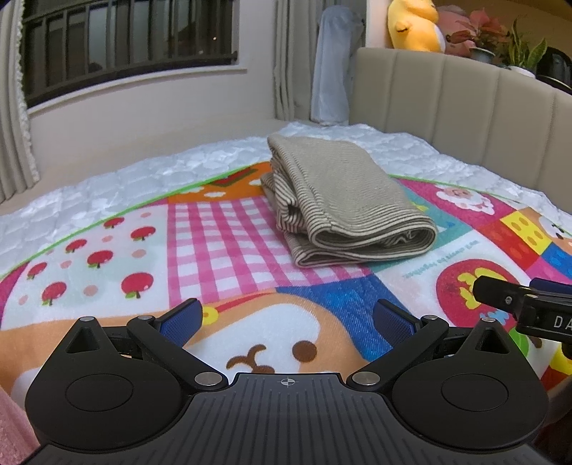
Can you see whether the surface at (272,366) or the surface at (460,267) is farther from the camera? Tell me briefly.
That's the surface at (460,267).
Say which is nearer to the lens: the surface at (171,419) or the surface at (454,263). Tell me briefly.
The surface at (171,419) is the nearer one.
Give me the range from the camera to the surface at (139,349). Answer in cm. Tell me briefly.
Close to 8.2 centimeters.
